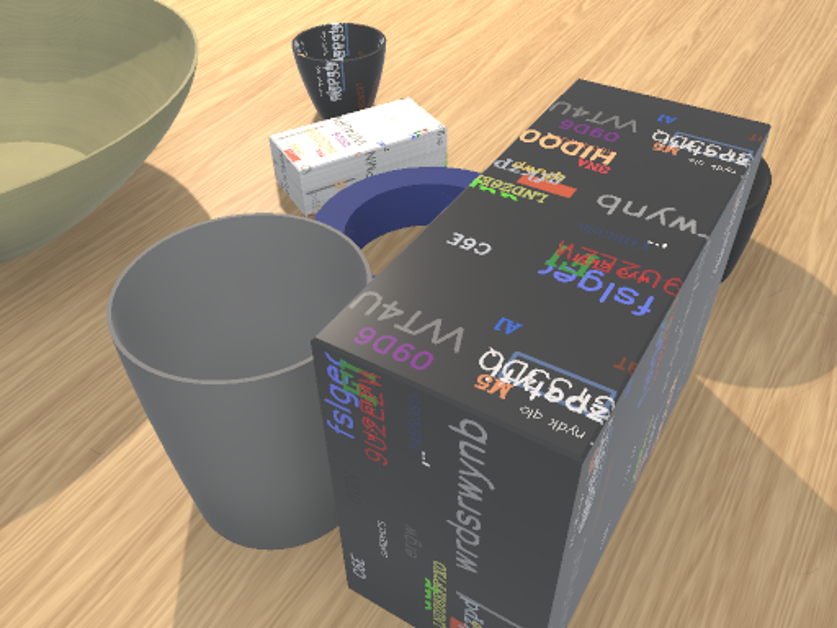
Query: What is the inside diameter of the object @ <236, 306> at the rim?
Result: Approximately 70 mm.
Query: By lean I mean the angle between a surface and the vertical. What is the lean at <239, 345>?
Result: Approximately 5°.
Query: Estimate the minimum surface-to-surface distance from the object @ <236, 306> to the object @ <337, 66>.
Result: Approximately 207 mm.
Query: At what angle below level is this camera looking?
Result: Approximately 42°.
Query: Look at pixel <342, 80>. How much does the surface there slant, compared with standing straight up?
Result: Approximately 12°.
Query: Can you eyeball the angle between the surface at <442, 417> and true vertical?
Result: Approximately 0°.
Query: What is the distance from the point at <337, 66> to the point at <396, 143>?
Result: Approximately 71 mm.
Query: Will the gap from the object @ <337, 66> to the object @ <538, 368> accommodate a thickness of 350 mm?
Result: No.
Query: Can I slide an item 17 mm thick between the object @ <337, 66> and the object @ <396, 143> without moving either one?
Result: Yes.
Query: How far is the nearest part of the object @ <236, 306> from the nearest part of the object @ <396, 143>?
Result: Approximately 122 mm.
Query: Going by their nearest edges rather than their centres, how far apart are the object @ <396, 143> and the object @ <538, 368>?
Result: Approximately 120 mm.
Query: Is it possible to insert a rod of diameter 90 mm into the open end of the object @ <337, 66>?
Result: No.
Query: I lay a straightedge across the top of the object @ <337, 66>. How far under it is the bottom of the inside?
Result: Approximately 39 mm.
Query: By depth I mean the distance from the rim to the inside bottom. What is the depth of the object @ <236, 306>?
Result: Approximately 83 mm.
